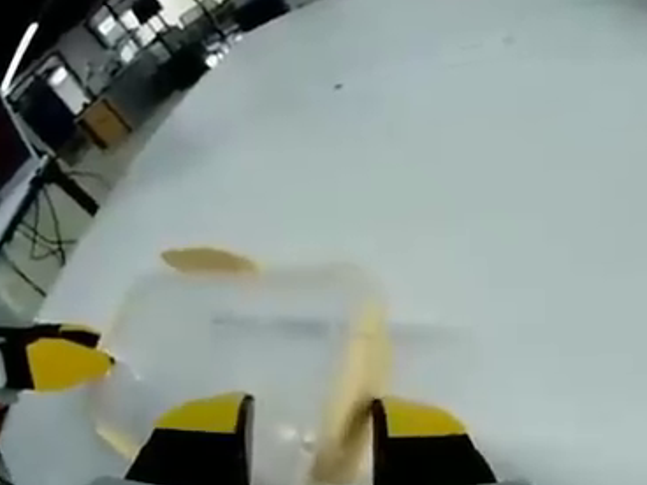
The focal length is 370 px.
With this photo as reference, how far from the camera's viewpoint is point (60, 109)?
4317 mm

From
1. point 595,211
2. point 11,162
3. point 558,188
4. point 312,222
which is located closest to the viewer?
point 595,211

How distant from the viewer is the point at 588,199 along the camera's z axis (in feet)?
0.594

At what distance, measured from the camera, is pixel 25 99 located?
3.994 metres

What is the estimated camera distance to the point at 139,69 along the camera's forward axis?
14.246 feet

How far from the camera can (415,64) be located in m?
0.369

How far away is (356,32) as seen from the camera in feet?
1.733

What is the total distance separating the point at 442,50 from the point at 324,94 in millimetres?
151

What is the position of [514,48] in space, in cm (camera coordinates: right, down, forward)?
(19.7, -19.6, 30.6)

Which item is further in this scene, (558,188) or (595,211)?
(558,188)

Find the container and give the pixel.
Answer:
[247,362]

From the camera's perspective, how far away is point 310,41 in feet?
2.001

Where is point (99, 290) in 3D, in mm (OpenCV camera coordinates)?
(-285, 63, 411)

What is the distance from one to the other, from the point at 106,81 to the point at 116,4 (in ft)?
4.378

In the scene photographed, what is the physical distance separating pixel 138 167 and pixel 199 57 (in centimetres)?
464.0

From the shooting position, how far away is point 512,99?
26.4cm

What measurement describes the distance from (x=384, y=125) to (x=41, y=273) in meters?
1.006

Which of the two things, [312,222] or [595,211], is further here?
[312,222]
